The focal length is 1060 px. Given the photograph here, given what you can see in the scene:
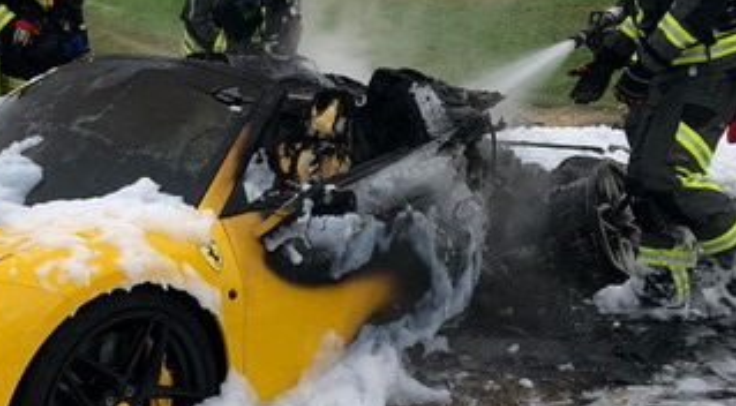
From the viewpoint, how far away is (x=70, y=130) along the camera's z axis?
4.01m

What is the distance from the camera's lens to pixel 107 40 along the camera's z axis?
1724 centimetres

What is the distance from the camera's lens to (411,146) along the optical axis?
4.58 m

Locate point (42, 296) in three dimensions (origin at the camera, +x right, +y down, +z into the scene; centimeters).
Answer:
(-92, 26, 290)

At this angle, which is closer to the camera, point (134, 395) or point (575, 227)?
point (134, 395)

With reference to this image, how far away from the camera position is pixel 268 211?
12.4 ft

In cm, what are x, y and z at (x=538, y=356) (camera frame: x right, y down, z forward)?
(74, 67, 471)

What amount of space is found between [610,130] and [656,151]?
398cm

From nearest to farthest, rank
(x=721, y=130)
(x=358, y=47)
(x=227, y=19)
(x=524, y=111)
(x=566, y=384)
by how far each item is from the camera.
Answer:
(x=566, y=384) < (x=721, y=130) < (x=227, y=19) < (x=524, y=111) < (x=358, y=47)

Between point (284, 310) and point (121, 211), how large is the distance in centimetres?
70

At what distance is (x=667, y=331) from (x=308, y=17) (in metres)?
11.9

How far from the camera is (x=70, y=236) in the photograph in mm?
3176

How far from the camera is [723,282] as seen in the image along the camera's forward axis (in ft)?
17.4

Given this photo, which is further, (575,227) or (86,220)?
(575,227)

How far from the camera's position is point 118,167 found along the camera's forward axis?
12.4ft

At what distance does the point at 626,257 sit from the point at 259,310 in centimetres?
268

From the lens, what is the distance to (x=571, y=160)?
5.88m

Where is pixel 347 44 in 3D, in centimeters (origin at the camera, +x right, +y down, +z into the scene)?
(-29, -211, 1418)

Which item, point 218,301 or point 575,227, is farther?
point 575,227

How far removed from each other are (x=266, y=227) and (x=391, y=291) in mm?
798

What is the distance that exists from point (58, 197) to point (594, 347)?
2515mm

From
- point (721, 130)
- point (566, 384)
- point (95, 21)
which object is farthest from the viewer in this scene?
point (95, 21)

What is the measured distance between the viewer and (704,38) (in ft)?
16.4
